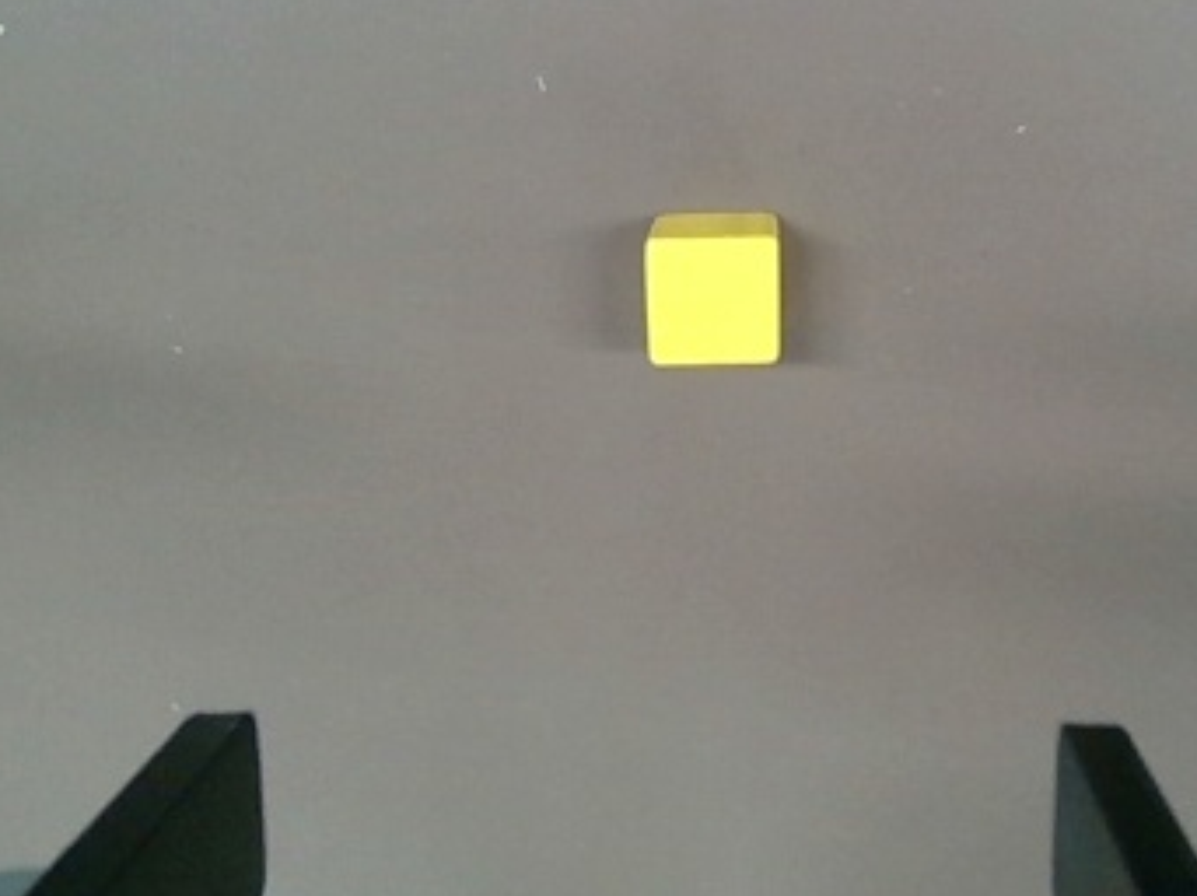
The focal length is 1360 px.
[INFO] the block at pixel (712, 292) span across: 5 centimetres
